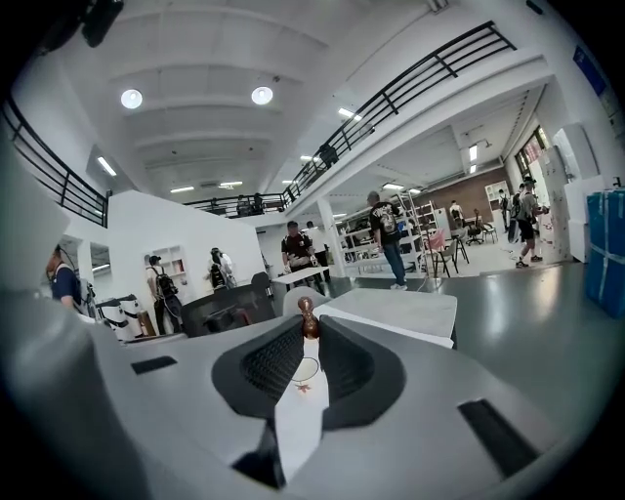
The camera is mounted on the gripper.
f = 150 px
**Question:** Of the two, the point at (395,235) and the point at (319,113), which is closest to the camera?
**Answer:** the point at (395,235)

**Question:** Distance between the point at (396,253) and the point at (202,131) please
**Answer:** 6.98 metres

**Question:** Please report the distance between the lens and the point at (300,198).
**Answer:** 4.54 metres

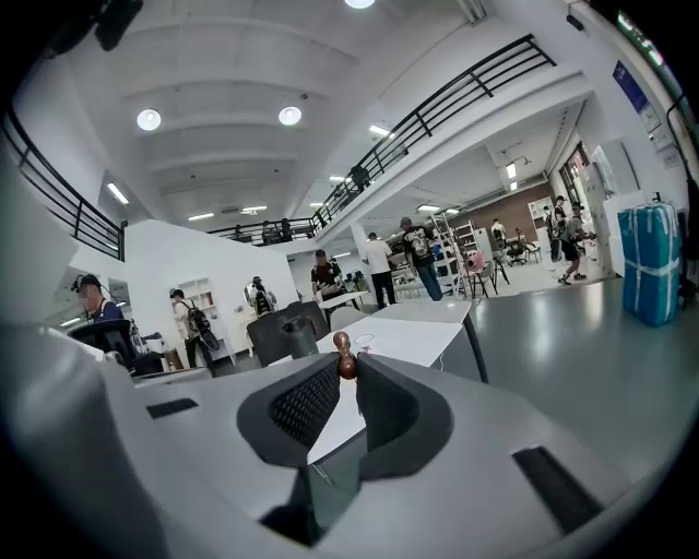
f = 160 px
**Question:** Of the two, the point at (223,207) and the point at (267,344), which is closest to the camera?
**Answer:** the point at (267,344)

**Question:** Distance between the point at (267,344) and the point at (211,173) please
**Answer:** 7.13 metres

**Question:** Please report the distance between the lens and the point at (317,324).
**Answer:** 1.01 metres

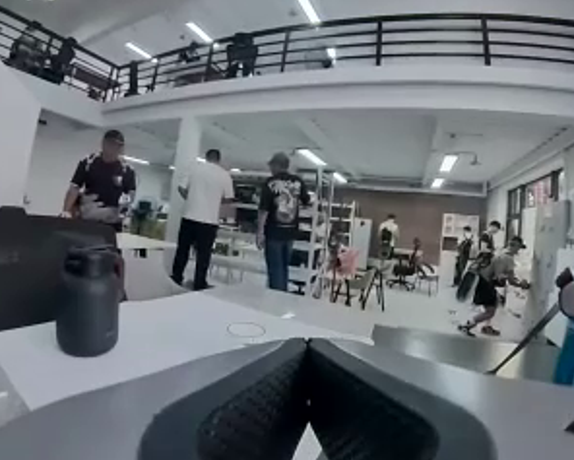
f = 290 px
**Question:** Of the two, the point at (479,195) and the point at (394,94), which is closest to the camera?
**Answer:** the point at (394,94)

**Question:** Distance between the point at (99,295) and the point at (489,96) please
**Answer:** 3.30 metres

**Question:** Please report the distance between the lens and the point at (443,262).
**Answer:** 5.96 metres

